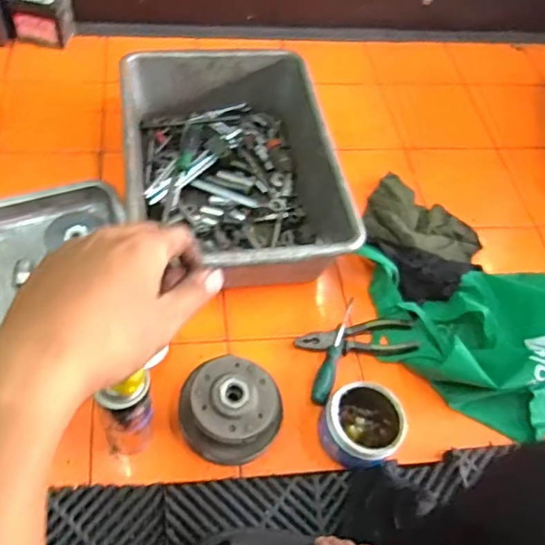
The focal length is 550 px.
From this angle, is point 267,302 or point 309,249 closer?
point 309,249

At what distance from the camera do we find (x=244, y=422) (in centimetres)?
71.6

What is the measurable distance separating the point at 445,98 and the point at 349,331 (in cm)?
64.5

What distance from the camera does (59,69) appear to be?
3.701ft

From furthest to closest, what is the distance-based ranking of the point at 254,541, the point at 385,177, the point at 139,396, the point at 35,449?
the point at 385,177, the point at 254,541, the point at 139,396, the point at 35,449

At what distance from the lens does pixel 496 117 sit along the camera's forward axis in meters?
1.218

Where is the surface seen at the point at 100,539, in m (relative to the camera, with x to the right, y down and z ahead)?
(-0.217, 0.335, 0.687)

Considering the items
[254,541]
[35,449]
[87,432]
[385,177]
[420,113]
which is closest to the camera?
[35,449]

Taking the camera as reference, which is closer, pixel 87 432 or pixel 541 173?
pixel 87 432

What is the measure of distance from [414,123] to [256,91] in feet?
1.175

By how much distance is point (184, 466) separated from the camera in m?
0.747

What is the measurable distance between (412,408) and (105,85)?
0.863m

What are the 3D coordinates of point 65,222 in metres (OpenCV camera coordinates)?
(-0.354, -0.086, 0.909)

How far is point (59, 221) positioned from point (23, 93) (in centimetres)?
36.7

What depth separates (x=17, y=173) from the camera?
0.967 m

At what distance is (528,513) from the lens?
26.3 centimetres

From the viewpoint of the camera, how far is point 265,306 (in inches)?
35.60

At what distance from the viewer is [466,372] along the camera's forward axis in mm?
804

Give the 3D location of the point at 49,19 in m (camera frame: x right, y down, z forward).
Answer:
(-0.469, -0.533, 1.101)

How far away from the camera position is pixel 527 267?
105.5cm

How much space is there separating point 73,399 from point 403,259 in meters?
0.780

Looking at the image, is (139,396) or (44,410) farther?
(139,396)

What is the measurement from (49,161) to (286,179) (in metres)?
0.448
